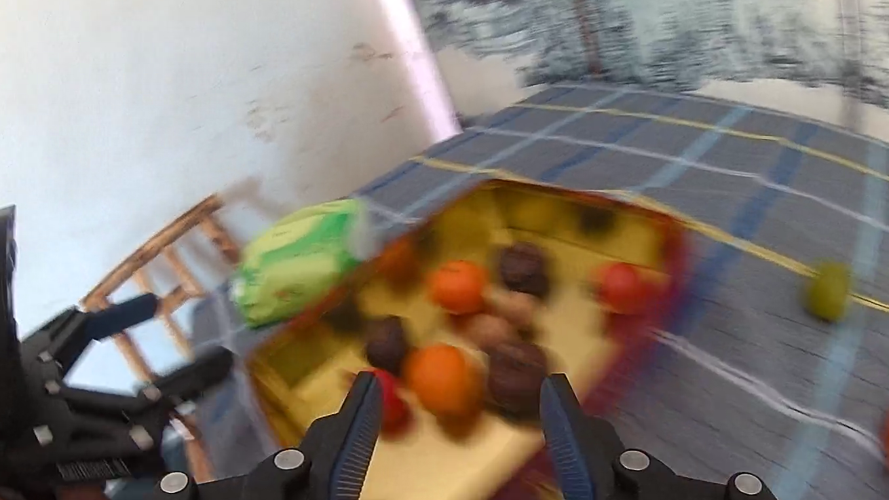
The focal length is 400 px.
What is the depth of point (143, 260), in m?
0.667
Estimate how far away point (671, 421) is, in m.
0.172
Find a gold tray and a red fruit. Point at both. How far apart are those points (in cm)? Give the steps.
Gold tray: at (426, 481), depth ≈ 19.0 cm
Red fruit: at (622, 289), depth ≈ 21.9 cm
Offset in the image plane ≈ 14.9 cm
Depth offset = 21.9 - 19.0 = 2.9 cm
Straight-line distance = √(offset in the image plane² + depth offset²) = √(14.9² + 2.9²) = 15.2 cm
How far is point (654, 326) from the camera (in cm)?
18.9
